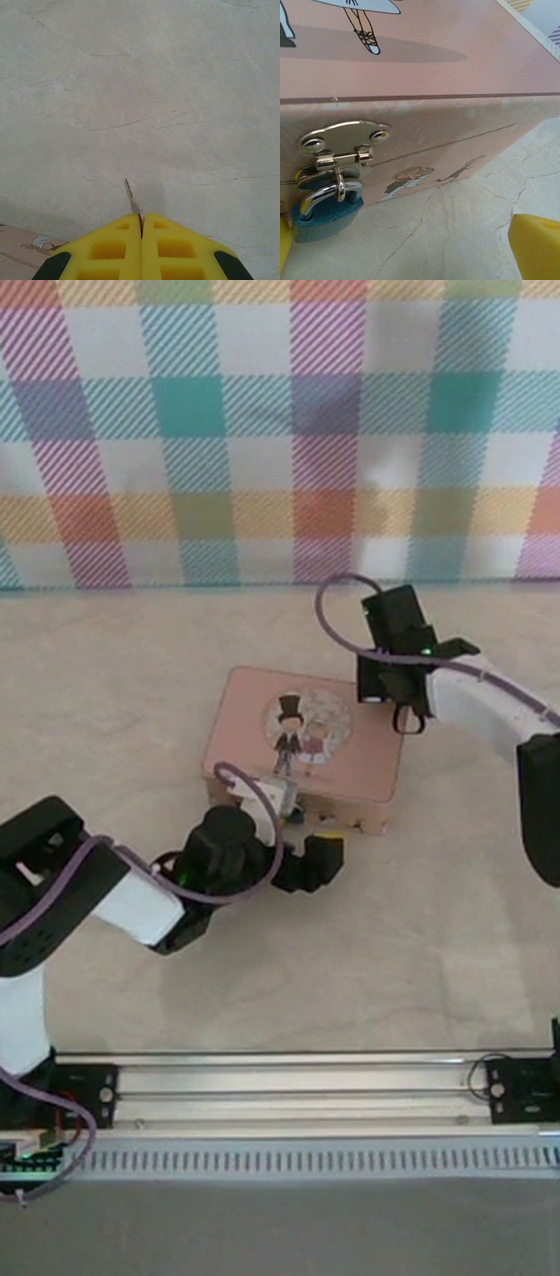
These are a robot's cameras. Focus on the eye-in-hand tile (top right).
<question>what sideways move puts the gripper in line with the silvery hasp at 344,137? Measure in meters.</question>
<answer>Left: 0.014 meters.</answer>
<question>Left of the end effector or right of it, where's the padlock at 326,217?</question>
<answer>Left.</answer>
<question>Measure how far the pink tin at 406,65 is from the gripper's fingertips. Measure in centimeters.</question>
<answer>6.3 centimeters.</answer>
